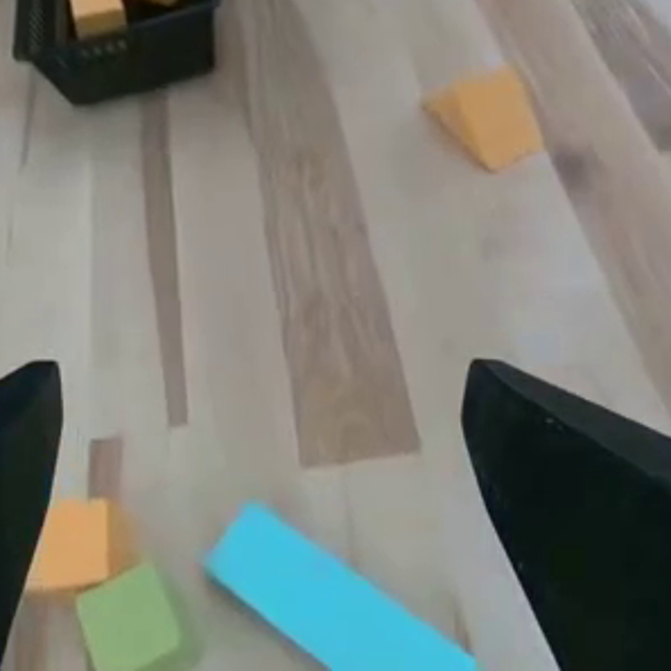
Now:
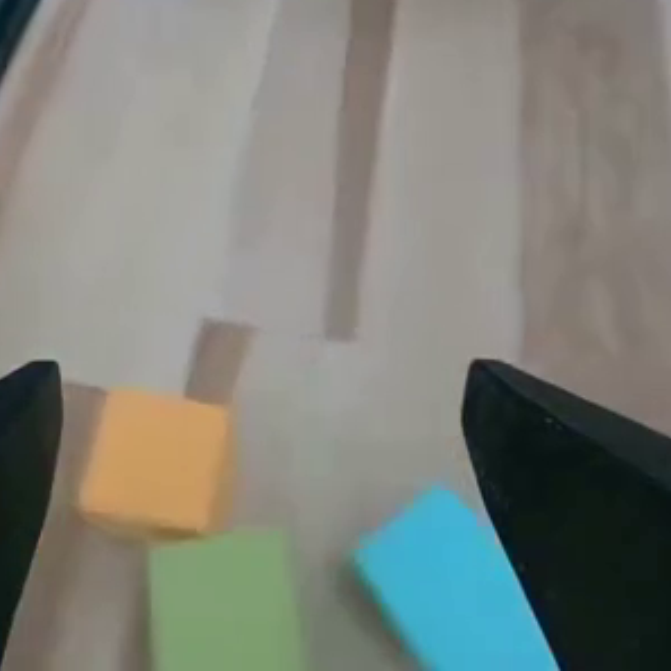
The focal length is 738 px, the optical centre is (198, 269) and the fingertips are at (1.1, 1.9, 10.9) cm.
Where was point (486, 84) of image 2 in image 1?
[241, 216]
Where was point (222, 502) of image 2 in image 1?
[114, 559]
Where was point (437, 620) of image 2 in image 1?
[261, 590]
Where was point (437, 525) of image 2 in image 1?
[251, 531]
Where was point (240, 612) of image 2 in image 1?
[136, 621]
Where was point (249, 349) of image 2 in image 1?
[124, 451]
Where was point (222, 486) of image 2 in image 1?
[113, 549]
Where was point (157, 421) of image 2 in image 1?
[65, 521]
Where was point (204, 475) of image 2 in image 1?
[102, 545]
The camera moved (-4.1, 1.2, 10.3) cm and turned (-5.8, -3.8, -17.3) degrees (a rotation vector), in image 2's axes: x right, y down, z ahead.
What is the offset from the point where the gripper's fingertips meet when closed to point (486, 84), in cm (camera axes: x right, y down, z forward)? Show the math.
Match in image 1: (241, 216)
Lens distortion: small
Corrected for the turn = (241, 216) rotated by (5.8, 3.8, 17.3) degrees = (316, 164)
Parallax in x = 316 - 486 = -170 px
Pixels from centre = 316 - 198 = 118 px
Depth = (focal length * move right - pixels from centre * move ahead) / parallax = (738 * (-4.1) - 118 * 10.3) / (-170) = (-3025.8 - 1215.4) / (-170) = -4241.2 / (-170) = 24.9 cm
Right of the camera = (x - centre x) * depth / focal length = (486 - 198) * 24.9 / 738 = 9.7 cm
Down from the camera = (y - centre y) * depth / focal length = (84 - 269) * 24.9 / 738 = -6.2 cm
Offset = (right, down, depth) - fingertips = (9.7, -6.2, 24.9) - (1.1, 1.9, 10.9) = (8.6, -8.1, 14.0) cm
If I closed now, would that point be between the fingertips? no
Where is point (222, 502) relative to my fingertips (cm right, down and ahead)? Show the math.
Match in image 1: (114, 559)
Lens distortion: small
Corrected for the turn = (114, 559) rotated by (5.8, 3.8, 17.3) degrees = (96, 446)
Parallax in x = 96 - 222 = -126 px
Pixels from centre = 96 - 198 = -102 px
Depth = (focal length * move right - pixels from centre * move ahead) / parallax = (738 * (-4.1) - (-102) * 10.3) / (-126) = (-3025.8 - (-1050.6)) / (-126) = -1975.2 / (-126) = 15.7 cm
Right of the camera = (x - centre x) * depth / focal length = (222 - 198) * 15.7 / 738 = 0.5 cm
Down from the camera = (y - centre y) * depth / focal length = (502 - 269) * 15.7 / 738 = 5.0 cm
Offset = (right, down, depth) - fingertips = (0.5, 5.0, 15.7) - (1.1, 1.9, 10.9) = (-0.6, 3.1, 4.8) cm
If I closed now, would that point be between the fingertips? no
